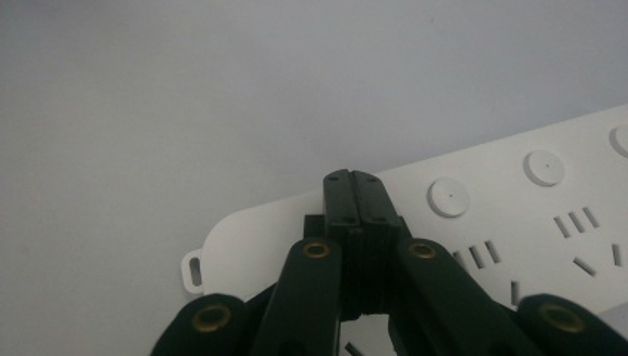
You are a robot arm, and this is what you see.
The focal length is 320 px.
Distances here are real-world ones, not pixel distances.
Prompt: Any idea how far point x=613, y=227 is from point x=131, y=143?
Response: 20.4 cm

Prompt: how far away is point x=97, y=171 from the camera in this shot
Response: 14.6 cm

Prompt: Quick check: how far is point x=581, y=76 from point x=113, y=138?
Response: 25.9 cm

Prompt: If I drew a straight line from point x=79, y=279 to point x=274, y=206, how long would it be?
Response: 8.7 cm

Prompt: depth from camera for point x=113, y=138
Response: 15.3 cm

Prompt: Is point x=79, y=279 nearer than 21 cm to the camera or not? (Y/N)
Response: Y

